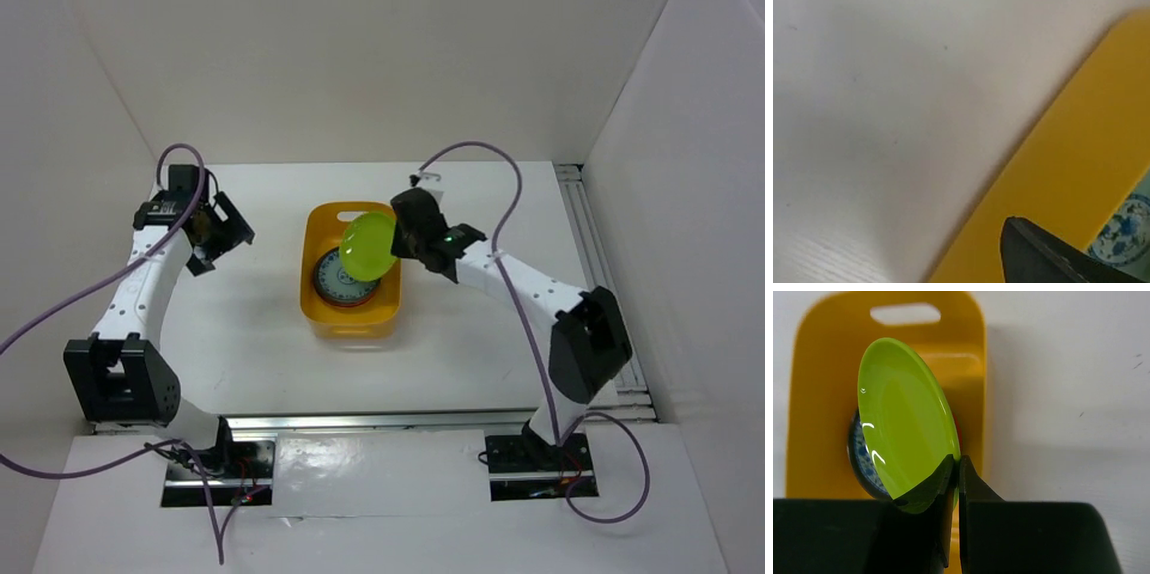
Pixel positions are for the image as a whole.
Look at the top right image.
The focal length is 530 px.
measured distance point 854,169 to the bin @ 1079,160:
0.133 metres
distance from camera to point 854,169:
0.325 metres
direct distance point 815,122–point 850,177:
0.042 metres
